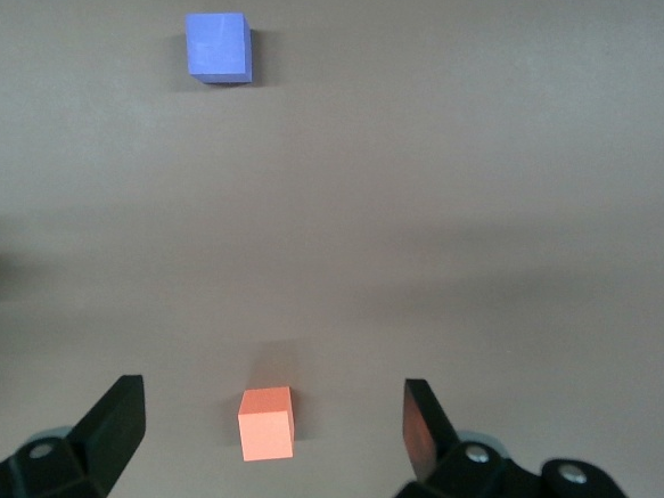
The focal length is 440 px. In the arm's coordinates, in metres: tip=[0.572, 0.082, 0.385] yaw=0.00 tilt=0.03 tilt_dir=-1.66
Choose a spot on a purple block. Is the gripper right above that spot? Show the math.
Purple block: pixel (219, 48)
Where the gripper would land: (295, 229)
Gap right in the picture ≈ -0.074 m
Gap up in the picture ≈ 0.201 m
Picture right, in the arm's axes = (cos(yaw), sin(yaw)) = (cos(0.00), sin(0.00)) = (1.000, 0.000)
Picture up, in the arm's axes = (-sin(yaw), cos(yaw)) = (0.000, 1.000)
Move = gap right × picture right + gap up × picture up = -0.074 × (1.000, 0.000) + 0.201 × (0.000, 1.000) = (-0.074, 0.201) m
Goal = tip + move = (0.572, 0.082) + (-0.074, 0.201) = (0.498, 0.283) m
Distance to move = √((-0.074)² + 0.201²) = 0.214 m
Lined up (within 0.02 m)? 0.214 ≥ 0.02, so no
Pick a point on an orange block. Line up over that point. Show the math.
Orange block: pixel (267, 422)
Where the gripper would land: (295, 229)
Gap right in the picture ≈ -0.038 m
Gap up in the picture ≈ -0.228 m
Picture right, in the arm's axes = (cos(yaw), sin(yaw)) = (cos(0.00), sin(0.00)) = (1.000, 0.000)
Picture up, in the arm's axes = (-sin(yaw), cos(yaw)) = (0.000, 1.000)
Move = gap right × picture right + gap up × picture up = -0.038 × (1.000, 0.000) + (-0.228) × (0.000, 1.000) = (-0.038, -0.228) m
Goal = tip + move = (0.572, 0.082) + (-0.038, -0.228) = (0.534, -0.146) m
Distance to move = √((-0.038)² + (-0.228)²) = 0.231 m
Lined up before moving (within 0.02 m)? 0.231 ≥ 0.02, so no
